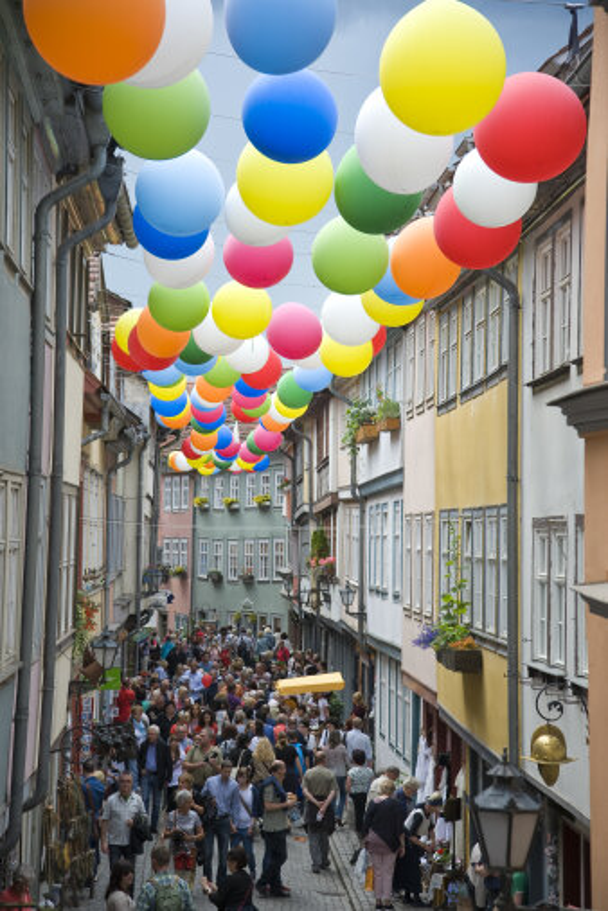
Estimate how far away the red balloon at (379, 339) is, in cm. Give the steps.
Edge pixels: (386, 329), (372, 352)
Real size: about 29.0 cm
Apparent size = sqrt((386 - 372)^2 + (352 - 329)^2) = 27 px
Focal length: about 1370 px
Depth = focal length * real size / apparent size = 1370 * 29.0 / 27 = 1471.5 cm
